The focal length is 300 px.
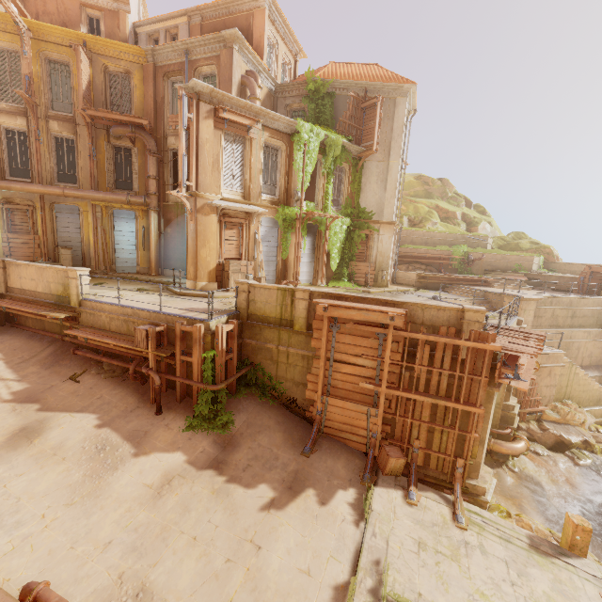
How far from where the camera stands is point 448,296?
20.2 m

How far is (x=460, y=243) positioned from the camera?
27109 mm

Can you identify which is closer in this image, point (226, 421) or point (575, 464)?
point (226, 421)

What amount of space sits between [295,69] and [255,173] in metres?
13.0

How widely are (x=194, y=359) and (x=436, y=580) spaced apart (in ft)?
26.7

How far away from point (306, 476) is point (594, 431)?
18.0 m

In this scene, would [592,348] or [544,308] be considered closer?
[544,308]

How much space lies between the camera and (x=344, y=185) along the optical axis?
2019cm

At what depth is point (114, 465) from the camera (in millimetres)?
7828

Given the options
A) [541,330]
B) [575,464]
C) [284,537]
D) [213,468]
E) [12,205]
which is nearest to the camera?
[284,537]

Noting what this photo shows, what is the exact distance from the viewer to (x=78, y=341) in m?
11.7

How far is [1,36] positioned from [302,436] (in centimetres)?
2452

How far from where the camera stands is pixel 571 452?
14883mm

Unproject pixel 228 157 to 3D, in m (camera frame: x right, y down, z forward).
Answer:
(-3.62, -7.12, 14.94)

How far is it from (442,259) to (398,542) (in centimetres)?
2280

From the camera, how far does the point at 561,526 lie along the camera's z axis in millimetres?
11008

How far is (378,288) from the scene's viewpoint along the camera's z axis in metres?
20.5

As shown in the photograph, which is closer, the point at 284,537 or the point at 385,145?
the point at 284,537

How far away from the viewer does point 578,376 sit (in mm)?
16453

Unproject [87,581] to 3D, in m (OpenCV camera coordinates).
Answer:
(-3.89, 5.12, 5.49)

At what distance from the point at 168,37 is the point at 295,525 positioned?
28.1m

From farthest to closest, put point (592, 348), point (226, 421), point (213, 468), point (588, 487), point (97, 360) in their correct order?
point (592, 348)
point (588, 487)
point (97, 360)
point (226, 421)
point (213, 468)

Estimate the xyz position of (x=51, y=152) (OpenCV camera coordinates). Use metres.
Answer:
(-14.33, -8.50, 17.27)
